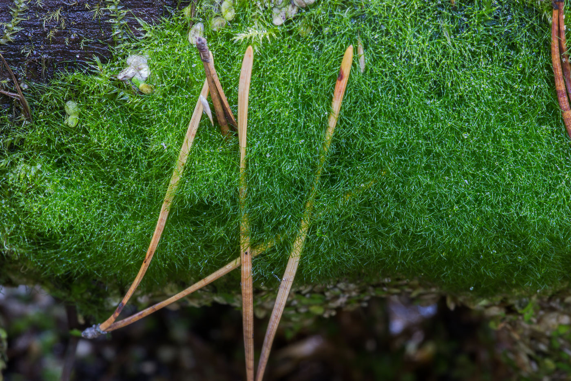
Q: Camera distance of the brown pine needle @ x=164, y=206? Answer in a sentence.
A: The brown pine needle @ x=164, y=206 has a depth from the camera of 0.082 metres.
